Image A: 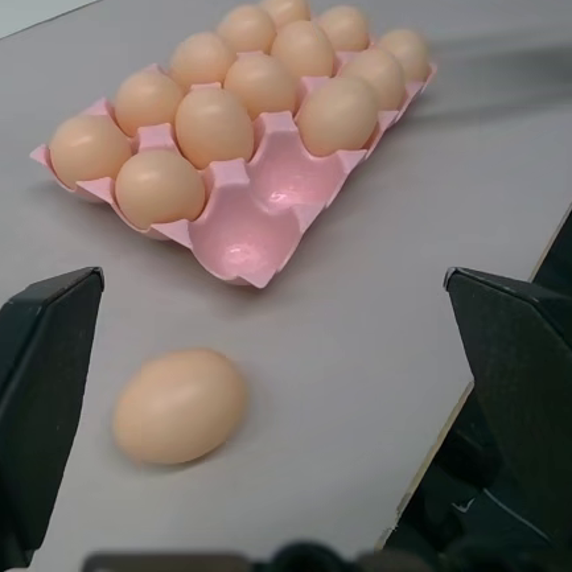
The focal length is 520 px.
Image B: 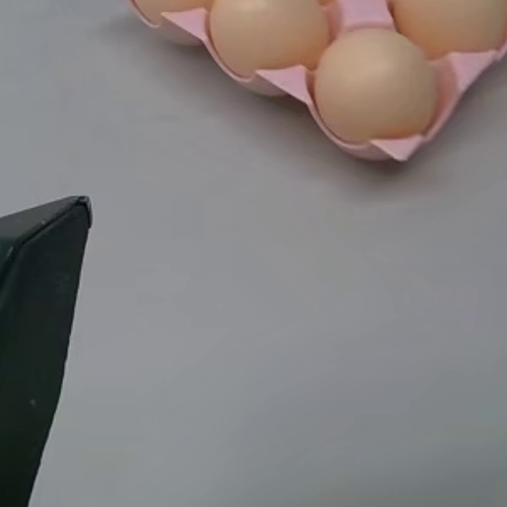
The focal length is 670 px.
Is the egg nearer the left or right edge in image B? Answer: right
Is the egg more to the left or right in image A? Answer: left
